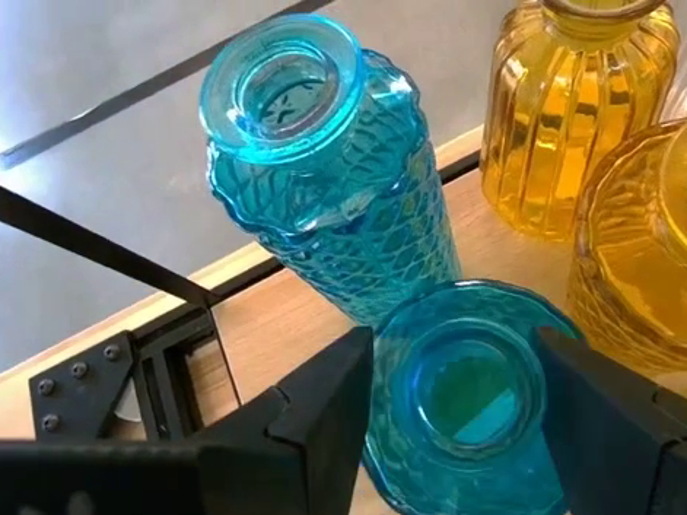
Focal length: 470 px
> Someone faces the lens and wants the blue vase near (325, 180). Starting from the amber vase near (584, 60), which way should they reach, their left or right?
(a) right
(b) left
(a)
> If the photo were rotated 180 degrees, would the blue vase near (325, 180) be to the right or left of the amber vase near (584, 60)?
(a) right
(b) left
(a)
